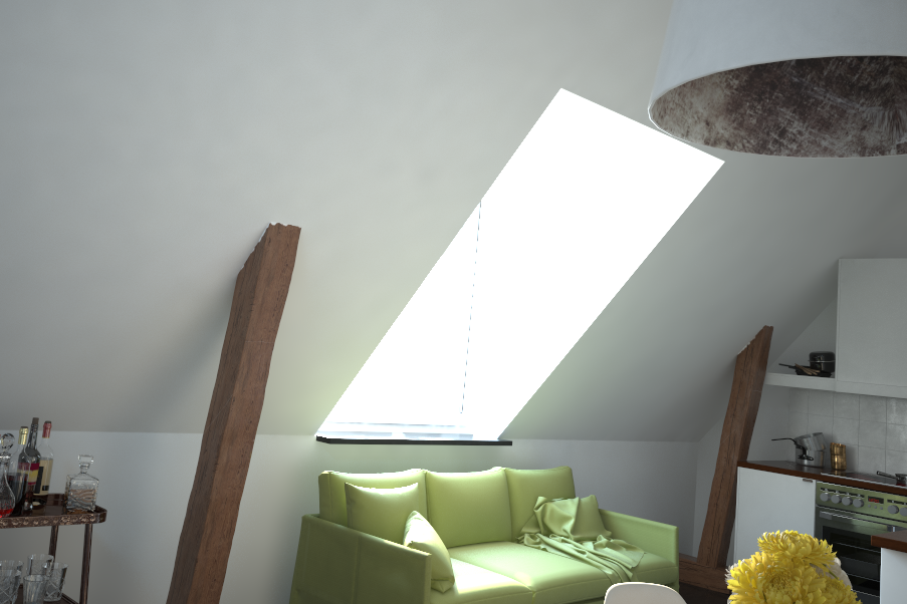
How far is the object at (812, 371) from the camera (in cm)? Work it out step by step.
Endpoints: (789, 368), (830, 376)
Real size ≈ 30.3 cm
Apparent size = √((830 - 789)² + (376 - 368)²) = 42 px
Focal length ≈ 890 px
Distance from the camera = focal length · real size / apparent size = 890 · 30.3 / 42 = 642.1 cm
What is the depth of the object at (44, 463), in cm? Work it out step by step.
Endpoints: (48, 421), (41, 506)
Real size ≈ 32.4 cm
Apparent size = √((48 - 41)² + (506 - 421)²) = 85 px
Distance from the camera = focal length · real size / apparent size = 890 · 32.4 / 85 = 339.2 cm
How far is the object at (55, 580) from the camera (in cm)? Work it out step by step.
Endpoints: (59, 562), (52, 601)
Real size ≈ 14.5 cm
Apparent size = √((59 - 52)² + (601 - 562)²) = 40 px
Distance from the camera = focal length · real size / apparent size = 890 · 14.5 / 40 = 322.6 cm
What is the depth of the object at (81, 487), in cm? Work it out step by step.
Endpoints: (85, 455), (78, 512)
Real size ≈ 21.1 cm
Apparent size = √((85 - 78)² + (512 - 455)²) = 57 px
Distance from the camera = focal length · real size / apparent size = 890 · 21.1 / 57 = 329.5 cm
